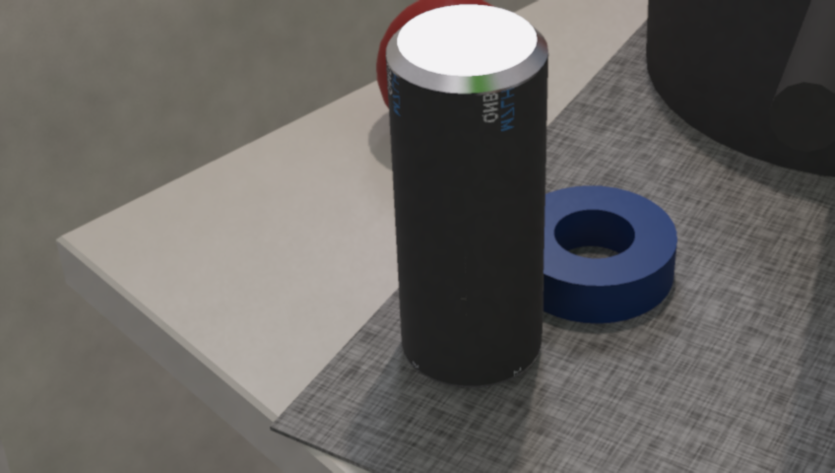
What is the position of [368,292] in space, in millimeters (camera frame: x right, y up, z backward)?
(-20, -22, -596)

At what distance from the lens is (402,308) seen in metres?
0.543

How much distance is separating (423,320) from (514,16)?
113 mm

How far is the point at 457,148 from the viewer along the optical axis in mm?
478

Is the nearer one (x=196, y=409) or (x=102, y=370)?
(x=102, y=370)

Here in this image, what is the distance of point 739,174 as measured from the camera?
64.8cm

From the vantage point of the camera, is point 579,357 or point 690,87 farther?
point 690,87

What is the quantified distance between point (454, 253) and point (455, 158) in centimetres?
3.9

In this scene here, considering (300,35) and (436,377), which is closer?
(436,377)

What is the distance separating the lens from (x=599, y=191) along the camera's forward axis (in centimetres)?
60.9

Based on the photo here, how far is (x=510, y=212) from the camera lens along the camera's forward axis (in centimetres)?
49.7

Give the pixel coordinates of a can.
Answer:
[469, 191]

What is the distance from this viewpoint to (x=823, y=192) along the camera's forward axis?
63.6 centimetres

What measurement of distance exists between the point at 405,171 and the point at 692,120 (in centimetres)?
22.4

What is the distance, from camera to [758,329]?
568 millimetres

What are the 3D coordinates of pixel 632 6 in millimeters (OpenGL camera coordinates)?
(112, 120, -773)

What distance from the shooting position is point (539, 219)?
513 mm

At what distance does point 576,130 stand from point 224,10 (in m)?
0.215
